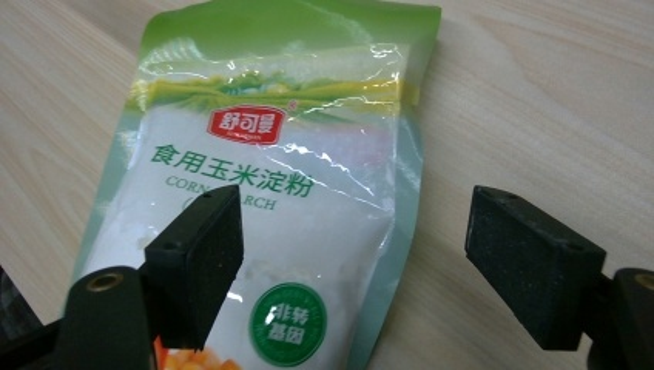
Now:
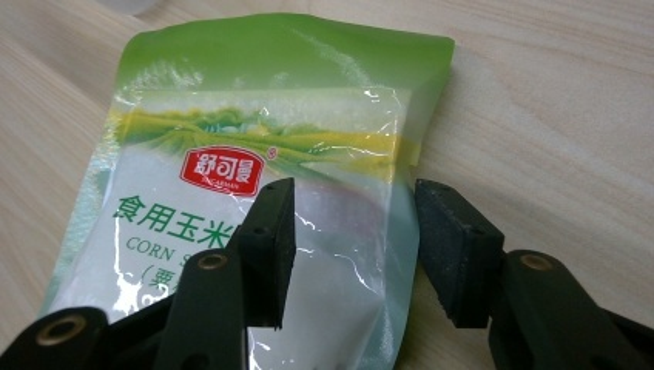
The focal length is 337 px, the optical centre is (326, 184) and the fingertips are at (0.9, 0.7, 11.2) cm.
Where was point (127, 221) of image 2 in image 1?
[164, 164]
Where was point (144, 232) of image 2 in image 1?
[180, 172]
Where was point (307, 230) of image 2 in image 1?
[325, 167]
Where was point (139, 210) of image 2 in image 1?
[174, 156]
